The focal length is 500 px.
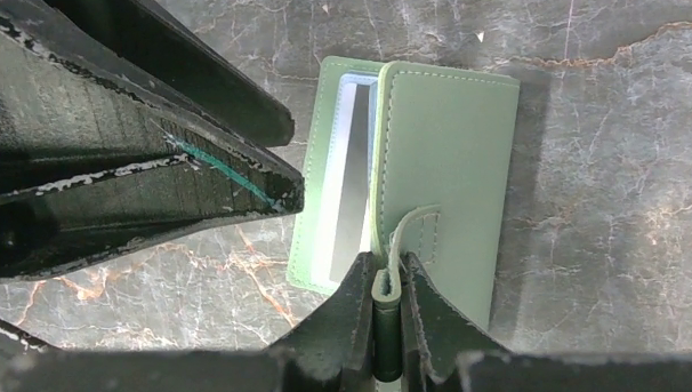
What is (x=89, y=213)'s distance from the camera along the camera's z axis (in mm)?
136

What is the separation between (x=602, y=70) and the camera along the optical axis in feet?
0.551

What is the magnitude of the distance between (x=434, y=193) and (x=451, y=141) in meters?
0.018

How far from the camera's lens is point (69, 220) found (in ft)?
0.445

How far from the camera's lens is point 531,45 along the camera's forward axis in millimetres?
179

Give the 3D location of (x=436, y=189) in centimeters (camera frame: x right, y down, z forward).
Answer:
(2.9, -0.2, 15.3)

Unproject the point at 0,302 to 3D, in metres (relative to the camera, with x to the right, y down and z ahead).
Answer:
(-0.240, 0.075, 0.366)

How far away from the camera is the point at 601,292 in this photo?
0.567 ft

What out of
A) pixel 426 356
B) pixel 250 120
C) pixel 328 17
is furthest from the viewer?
pixel 328 17

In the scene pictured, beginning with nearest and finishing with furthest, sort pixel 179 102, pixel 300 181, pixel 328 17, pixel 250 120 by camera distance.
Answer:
pixel 179 102, pixel 300 181, pixel 250 120, pixel 328 17

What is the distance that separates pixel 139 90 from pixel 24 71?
0.075 feet

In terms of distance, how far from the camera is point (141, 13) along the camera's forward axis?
15.5cm

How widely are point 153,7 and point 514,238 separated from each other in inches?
5.82

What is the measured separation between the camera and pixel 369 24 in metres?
0.211

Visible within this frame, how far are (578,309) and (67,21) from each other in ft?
0.590

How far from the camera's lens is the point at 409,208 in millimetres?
145

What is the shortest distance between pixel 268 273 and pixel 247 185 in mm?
114

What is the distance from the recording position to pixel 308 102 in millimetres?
228

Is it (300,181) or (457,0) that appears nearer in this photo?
(300,181)

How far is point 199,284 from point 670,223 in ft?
0.732

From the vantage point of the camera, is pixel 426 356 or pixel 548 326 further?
pixel 548 326

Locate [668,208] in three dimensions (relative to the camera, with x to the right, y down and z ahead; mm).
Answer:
(112, 4, 160)
